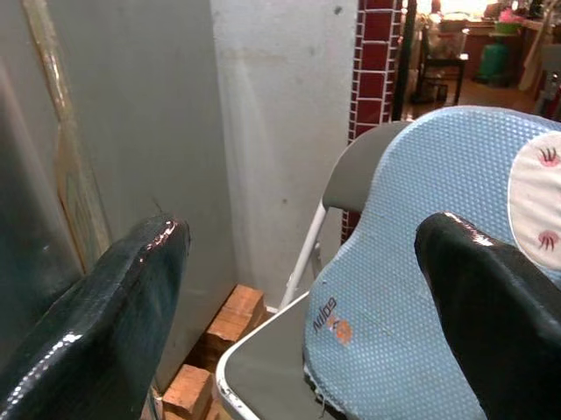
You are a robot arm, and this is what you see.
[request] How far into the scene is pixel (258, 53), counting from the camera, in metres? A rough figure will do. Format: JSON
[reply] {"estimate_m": 0.77}
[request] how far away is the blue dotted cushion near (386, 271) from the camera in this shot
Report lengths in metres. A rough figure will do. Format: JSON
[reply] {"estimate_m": 0.51}
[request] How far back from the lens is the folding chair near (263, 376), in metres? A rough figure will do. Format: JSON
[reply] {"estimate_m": 0.56}
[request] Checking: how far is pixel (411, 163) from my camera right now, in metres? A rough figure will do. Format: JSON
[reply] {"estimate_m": 0.51}
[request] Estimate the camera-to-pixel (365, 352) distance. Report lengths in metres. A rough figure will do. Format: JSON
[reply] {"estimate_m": 0.49}
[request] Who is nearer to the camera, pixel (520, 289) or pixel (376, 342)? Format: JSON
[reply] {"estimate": "pixel (520, 289)"}
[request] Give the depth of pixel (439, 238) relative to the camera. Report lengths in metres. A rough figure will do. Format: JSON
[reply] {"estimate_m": 0.09}
